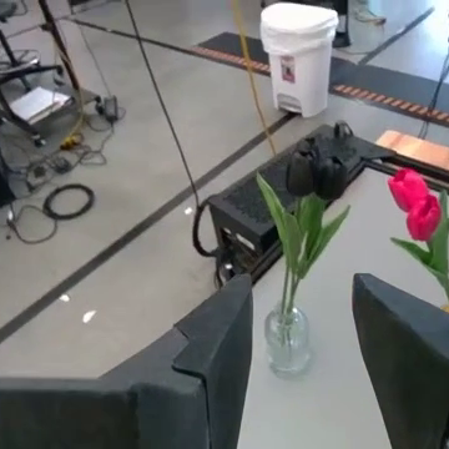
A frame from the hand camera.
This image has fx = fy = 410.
the tulip at (405,182), width Answer: approximately 0.031 metres
Please tell me the depth of the tulip at (405,182) as seen from the camera. Answer: approximately 0.387 metres
Tell me the distance from the camera to the green leaf at (414,250). Answer: approximately 0.418 metres
